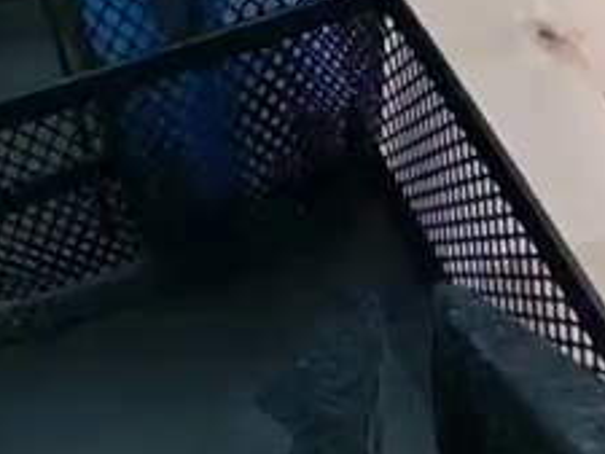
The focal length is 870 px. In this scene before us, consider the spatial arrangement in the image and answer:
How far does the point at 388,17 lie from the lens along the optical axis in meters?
0.158

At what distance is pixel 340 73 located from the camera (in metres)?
0.168

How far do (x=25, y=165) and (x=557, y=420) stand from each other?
4.48 inches

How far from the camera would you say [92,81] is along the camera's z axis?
0.481ft

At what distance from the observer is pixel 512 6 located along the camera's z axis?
220mm

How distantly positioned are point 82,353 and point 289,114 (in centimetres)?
6.1

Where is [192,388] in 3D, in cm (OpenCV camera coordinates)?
(-2.1, 3.0, 16.7)

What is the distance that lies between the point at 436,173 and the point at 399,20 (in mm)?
31

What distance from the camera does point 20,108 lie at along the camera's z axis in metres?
0.146

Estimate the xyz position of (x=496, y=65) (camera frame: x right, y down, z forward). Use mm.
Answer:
(47, -40, 210)

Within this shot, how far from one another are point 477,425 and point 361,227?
10.2 centimetres

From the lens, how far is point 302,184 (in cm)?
18.8

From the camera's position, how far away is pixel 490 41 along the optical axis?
0.214 metres

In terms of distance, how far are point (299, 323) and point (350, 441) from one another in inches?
4.15

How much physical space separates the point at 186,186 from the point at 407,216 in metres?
0.046

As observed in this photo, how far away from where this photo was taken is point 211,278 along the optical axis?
0.180 m

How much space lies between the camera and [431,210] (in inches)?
6.85

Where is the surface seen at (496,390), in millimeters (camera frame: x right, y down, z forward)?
(17, 14, 78)

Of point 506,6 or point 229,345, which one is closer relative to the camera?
point 229,345
